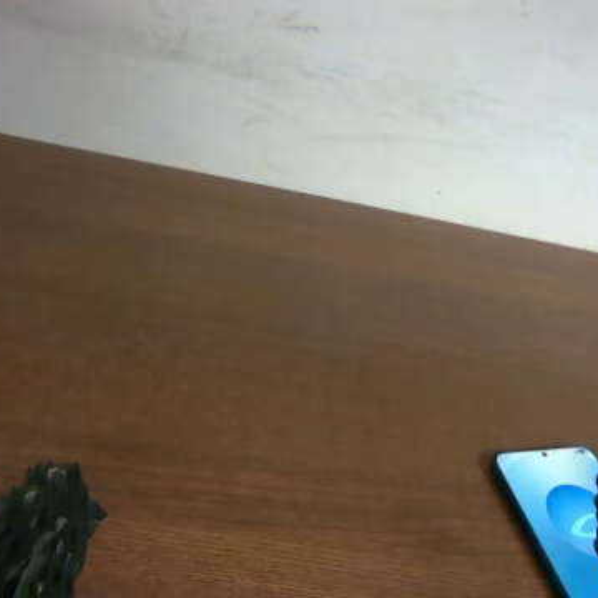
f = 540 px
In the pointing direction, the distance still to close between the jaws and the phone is 0.174m.
